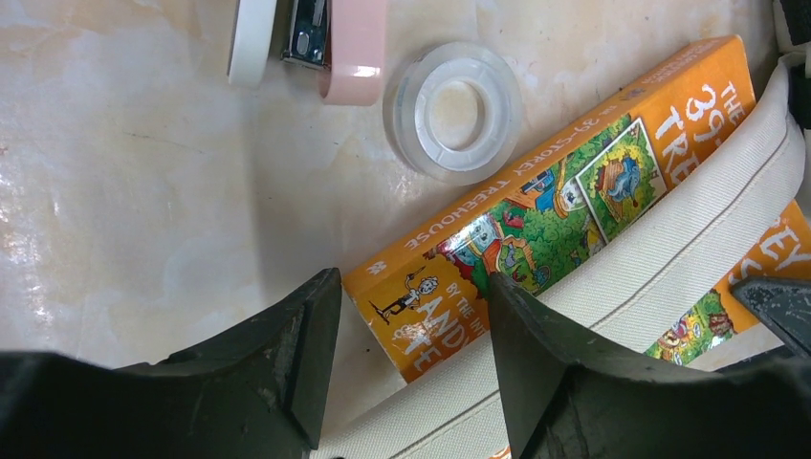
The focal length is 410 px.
Operator: you're the gripper. is the pink-and-white stapler at (330,43) less than 1.5 inches from your fingertips?
Robot: no
Operator: to reach the strap at (668,249) do the jaws go right?
Robot: yes
